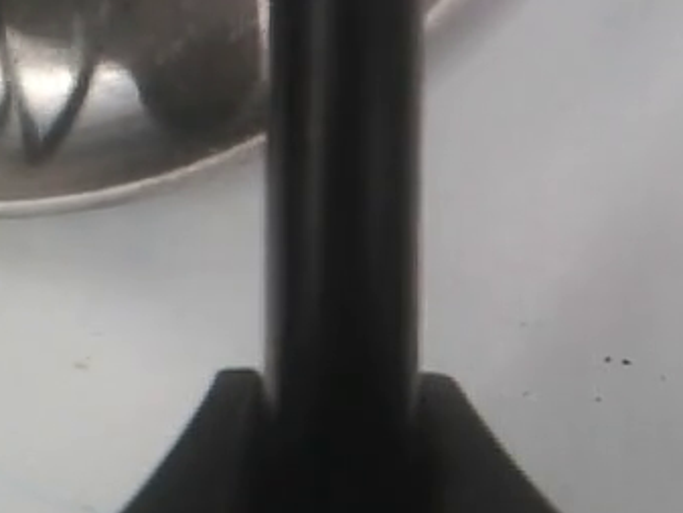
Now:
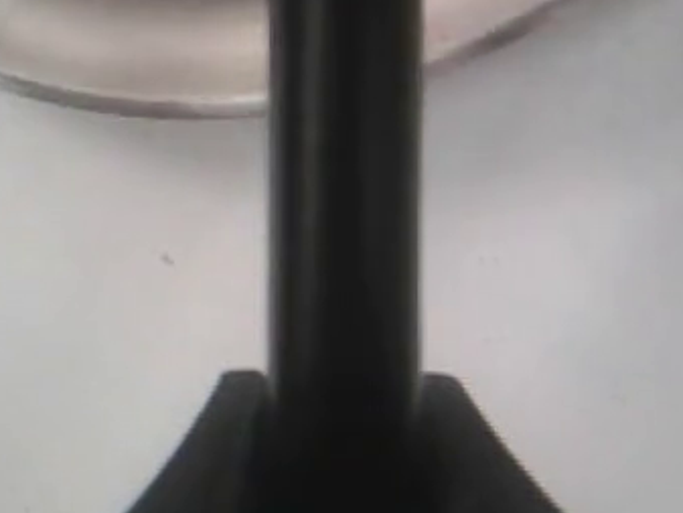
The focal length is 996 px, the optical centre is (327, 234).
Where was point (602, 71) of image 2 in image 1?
hidden
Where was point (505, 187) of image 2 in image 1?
hidden
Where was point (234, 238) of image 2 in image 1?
[57, 325]
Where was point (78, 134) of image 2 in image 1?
out of view
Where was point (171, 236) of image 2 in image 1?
out of view
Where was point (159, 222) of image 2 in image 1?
out of view
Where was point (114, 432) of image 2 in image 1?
out of view
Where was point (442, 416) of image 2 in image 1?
on the gripper
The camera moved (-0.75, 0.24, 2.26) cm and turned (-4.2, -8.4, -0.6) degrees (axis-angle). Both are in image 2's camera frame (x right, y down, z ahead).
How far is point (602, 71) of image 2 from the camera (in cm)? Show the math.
Same point in image 1: hidden, so can't triangulate
Estimated depth: about 17.3 cm
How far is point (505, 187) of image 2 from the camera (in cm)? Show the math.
Same point in image 1: hidden, so can't triangulate
Estimated depth: about 18.2 cm
